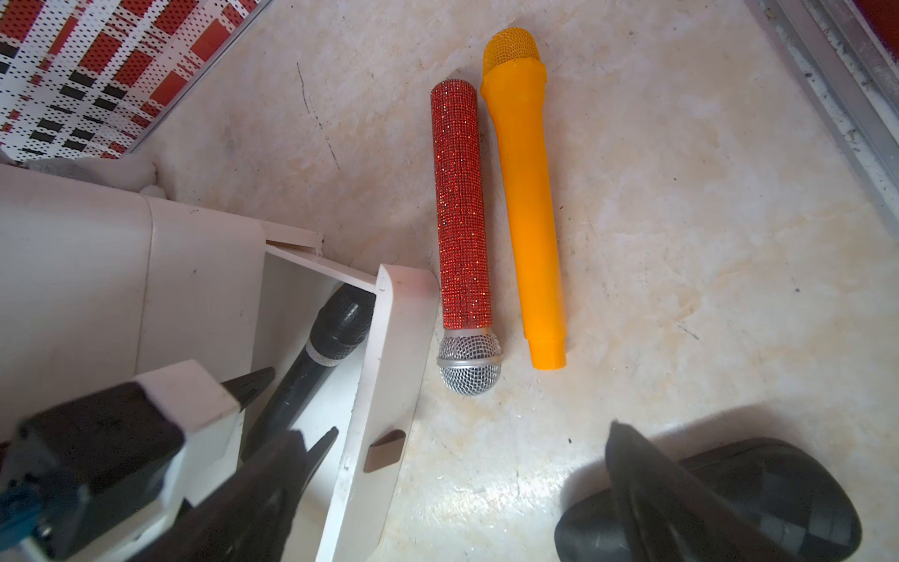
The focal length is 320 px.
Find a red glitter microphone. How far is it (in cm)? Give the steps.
Pixel: (469, 356)
Edges: (462, 80), (470, 395)
Apparent size = sqrt((470 - 462)**2 + (395 - 80)**2) = 315 px
True size ~ 23.2 cm
Depth = focal length * true size / apparent size = 320 * 23.2 / 315 = 23.6 cm
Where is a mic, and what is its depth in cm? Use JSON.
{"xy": [342, 324], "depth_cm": 27.4}
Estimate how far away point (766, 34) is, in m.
0.208
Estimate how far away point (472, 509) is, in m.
0.270
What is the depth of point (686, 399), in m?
0.214
